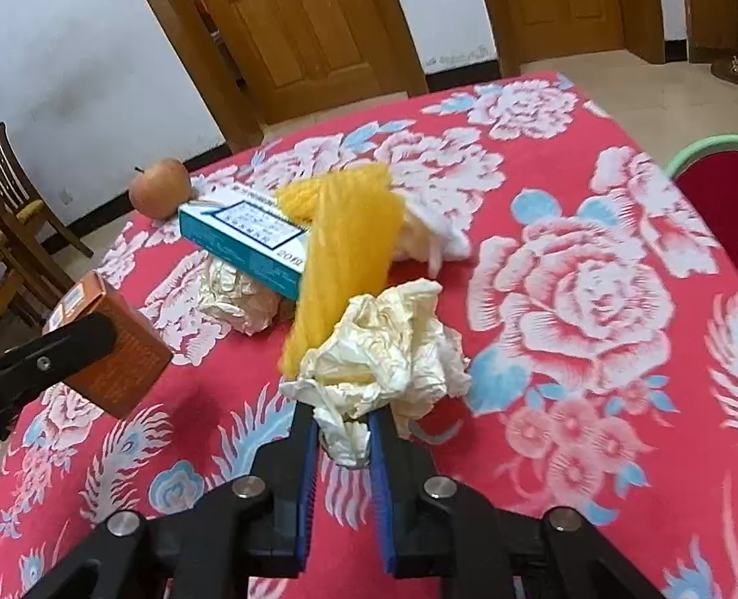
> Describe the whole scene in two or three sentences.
A black gripper is holding a crumpled piece of cream material above a table covered with a red floral cloth. Other items sit on the table, including a box, a piece of fruit and something yellow, while another dark gripper arm reaches in from the left near an orange-brown box. Wooden doors, a pale wall and a wooden chair are visible in the background.
> Guess how far the spot at pixel (x=507, y=39) is from the lens. Measure in feet. Roughly is fine. Digits only.
5
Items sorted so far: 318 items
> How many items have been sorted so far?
So far, 318 items have been sorted.
> How far is the spot at pixel (x=391, y=70) from the crumpled cream plastic wrapper at (x=381, y=355), in feet? Roughly is fine. Digits only.
7
> Looking at this photo, is the crumpled cream plastic wrapper at (x=381, y=355) or the spot at pixel (x=117, y=214) farther from where the picture was taken?
spot at pixel (x=117, y=214)
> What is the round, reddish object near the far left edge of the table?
It is a piece of fruit that looks like an apple.
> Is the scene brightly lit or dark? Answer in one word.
Bright
